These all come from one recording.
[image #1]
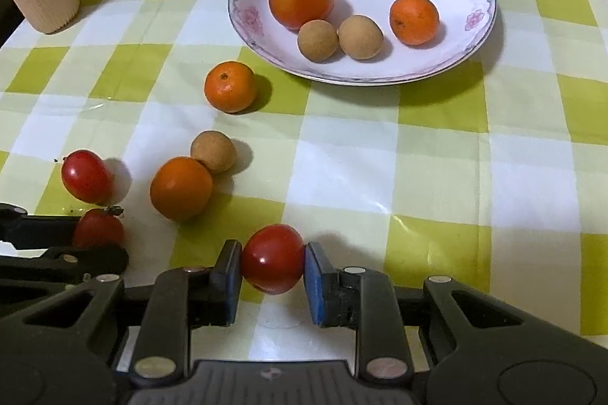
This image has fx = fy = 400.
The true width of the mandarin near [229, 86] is 1.3 inches.
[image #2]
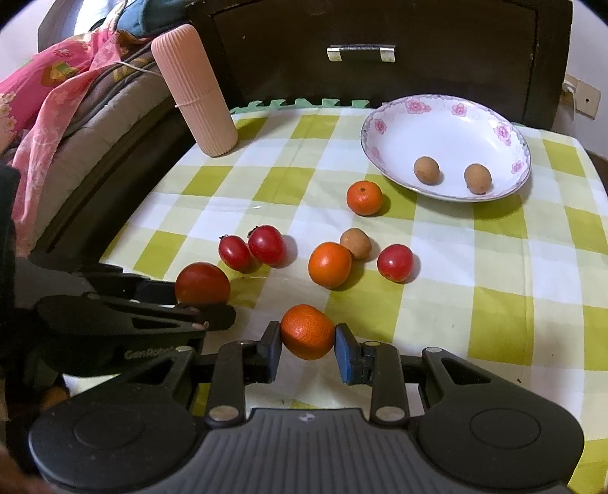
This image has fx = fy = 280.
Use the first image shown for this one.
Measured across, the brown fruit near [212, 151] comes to 1.1 inches.
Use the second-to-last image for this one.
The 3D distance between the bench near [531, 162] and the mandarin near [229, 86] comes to 7.4 inches.
